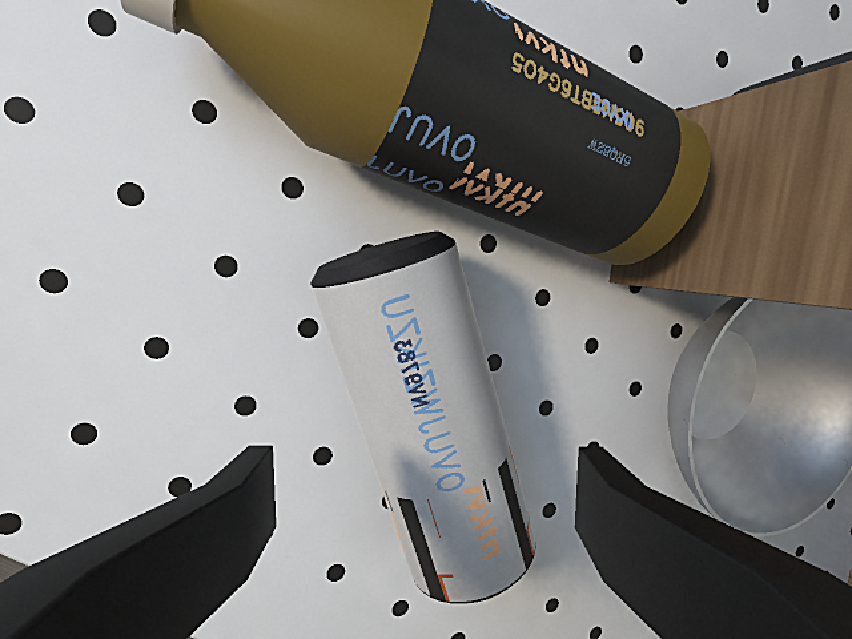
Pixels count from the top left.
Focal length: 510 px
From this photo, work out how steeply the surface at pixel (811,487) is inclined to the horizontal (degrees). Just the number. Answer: 67
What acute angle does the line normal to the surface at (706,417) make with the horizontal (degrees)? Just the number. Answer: 90
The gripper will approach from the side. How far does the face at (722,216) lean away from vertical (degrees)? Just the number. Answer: 0
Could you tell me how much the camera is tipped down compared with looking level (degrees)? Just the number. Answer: 68
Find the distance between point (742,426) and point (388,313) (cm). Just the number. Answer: 23.8
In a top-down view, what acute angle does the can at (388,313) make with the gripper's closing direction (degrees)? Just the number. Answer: 73
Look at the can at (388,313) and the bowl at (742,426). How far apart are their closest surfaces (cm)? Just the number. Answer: 7.5
